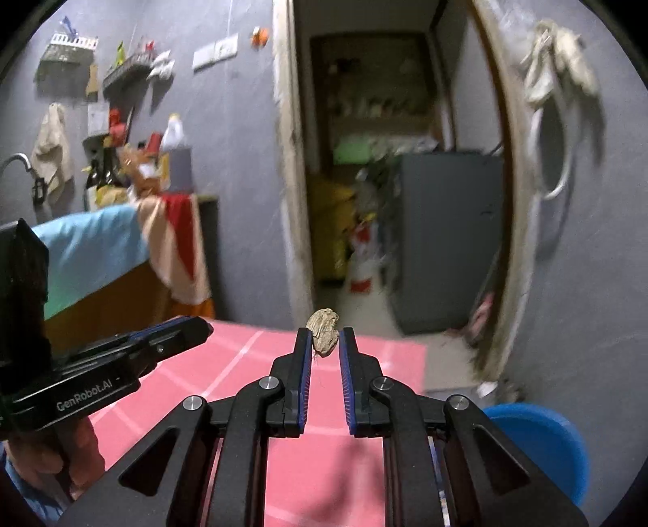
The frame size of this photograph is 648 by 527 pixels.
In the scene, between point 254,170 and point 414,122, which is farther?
point 414,122

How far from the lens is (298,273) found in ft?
2.436

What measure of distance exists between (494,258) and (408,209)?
480 mm

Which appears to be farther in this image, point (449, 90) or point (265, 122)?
point (449, 90)

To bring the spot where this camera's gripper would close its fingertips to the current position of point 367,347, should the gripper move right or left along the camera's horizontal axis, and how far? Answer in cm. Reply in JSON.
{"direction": "right", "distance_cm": 6.5}

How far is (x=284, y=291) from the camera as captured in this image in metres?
0.761

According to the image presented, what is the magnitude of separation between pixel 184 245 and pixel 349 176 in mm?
1434

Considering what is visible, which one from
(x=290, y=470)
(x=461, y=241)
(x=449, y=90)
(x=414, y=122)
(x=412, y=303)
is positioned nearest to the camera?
(x=290, y=470)

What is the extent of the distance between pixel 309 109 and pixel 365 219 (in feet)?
3.173

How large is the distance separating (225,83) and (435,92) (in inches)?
62.94

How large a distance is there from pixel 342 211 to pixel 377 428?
155.7 centimetres

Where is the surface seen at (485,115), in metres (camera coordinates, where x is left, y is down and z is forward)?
(-0.841, -0.789, 0.882)

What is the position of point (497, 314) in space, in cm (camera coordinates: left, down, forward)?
(-62.7, 16.1, 71.9)

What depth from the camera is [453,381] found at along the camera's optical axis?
824 millimetres

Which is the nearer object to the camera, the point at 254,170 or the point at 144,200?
the point at 144,200

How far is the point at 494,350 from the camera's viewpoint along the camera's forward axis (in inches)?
28.60

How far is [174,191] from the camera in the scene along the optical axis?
0.528 m

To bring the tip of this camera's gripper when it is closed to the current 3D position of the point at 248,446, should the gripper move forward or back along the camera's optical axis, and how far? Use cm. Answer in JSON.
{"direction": "back", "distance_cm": 7.9}

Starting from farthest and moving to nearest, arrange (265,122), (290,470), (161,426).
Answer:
(265,122), (290,470), (161,426)

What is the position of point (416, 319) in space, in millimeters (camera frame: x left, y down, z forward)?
(-454, 237, 1110)

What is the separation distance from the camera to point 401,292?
1.098m

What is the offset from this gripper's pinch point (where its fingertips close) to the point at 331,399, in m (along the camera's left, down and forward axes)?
(-0.010, 0.112, 0.128)

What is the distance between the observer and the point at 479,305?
1000 mm

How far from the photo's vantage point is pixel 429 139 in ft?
5.139

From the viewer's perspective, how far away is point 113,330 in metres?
0.331

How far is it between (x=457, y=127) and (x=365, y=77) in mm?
813

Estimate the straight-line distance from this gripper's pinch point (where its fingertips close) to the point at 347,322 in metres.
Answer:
1.247
